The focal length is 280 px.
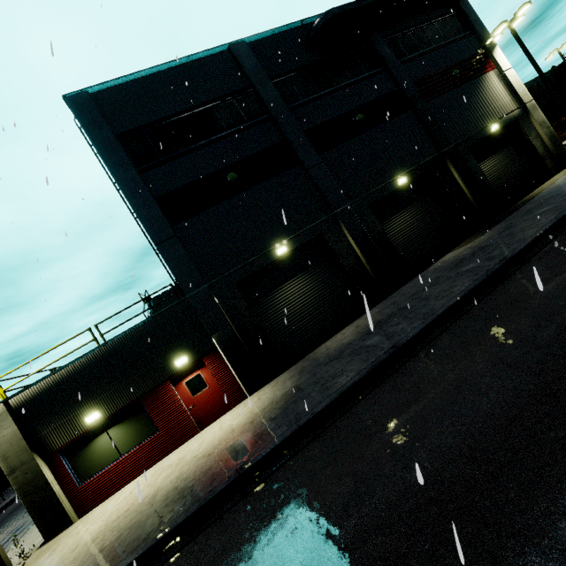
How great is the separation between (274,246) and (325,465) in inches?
363

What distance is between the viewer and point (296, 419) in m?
7.27

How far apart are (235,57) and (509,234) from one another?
15.2 meters

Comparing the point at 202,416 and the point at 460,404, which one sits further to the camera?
the point at 202,416

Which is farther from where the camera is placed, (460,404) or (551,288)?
(551,288)

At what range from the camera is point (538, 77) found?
4834cm

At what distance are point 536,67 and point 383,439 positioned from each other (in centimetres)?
2542

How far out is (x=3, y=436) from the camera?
9.73 meters

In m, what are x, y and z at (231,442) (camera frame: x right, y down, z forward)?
(-1.53, 4.72, 8.36)

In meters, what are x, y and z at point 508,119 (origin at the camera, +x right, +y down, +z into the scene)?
(14.34, -10.40, 18.03)

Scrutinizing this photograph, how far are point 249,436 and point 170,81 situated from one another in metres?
15.5

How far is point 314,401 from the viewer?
7.64 meters

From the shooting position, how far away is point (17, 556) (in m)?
10.0

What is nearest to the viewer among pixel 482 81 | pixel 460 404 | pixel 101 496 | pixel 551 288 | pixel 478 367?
pixel 460 404

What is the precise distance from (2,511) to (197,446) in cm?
2834

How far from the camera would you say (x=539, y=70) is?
1802 centimetres

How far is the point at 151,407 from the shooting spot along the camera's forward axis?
36.2 ft

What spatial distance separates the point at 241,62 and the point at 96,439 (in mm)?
17969

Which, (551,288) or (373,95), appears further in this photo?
(373,95)

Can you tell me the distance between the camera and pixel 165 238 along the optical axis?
39.3 feet

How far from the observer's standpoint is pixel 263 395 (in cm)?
1079

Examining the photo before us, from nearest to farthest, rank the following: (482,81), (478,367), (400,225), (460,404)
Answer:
(460,404)
(478,367)
(400,225)
(482,81)

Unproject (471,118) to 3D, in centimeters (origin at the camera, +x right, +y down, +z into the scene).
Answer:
(1157, -1005, 1734)
